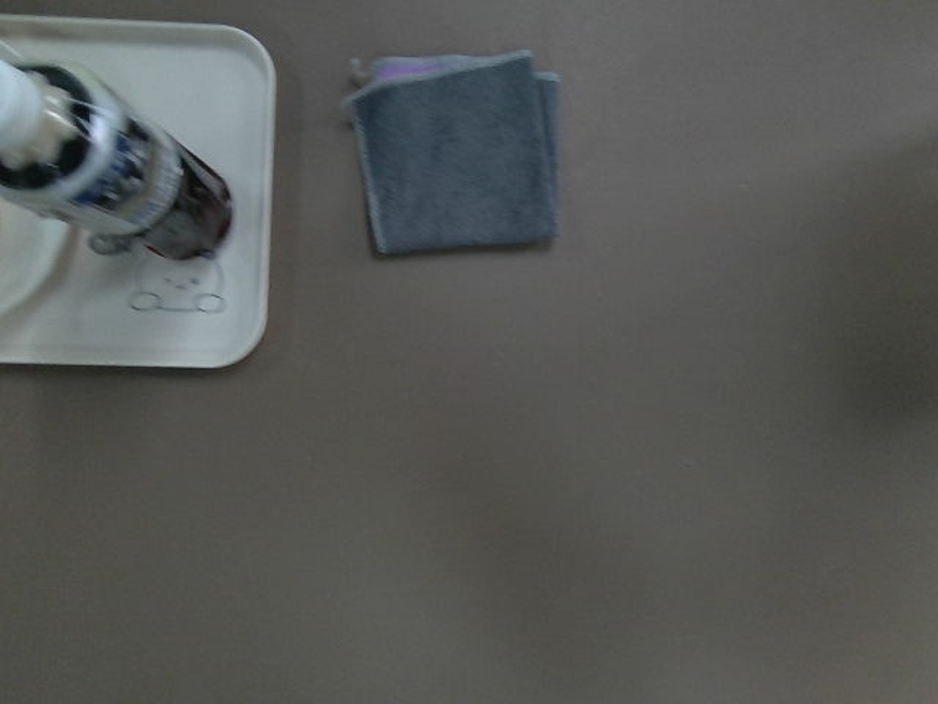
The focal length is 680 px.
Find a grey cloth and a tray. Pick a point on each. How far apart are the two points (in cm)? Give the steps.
Grey cloth: at (458, 131), depth ≈ 44.8 cm
Tray: at (76, 307), depth ≈ 43.8 cm
Difference in the image plane ≈ 27.3 cm
Depth difference = 44.8 - 43.8 = 1.0 cm
Total distance = √(difference in the image plane² + depth difference²) = √(27.3² + 1.0²) = 27.3 cm
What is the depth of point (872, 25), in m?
0.476
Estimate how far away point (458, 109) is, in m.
0.447
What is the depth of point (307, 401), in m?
0.450
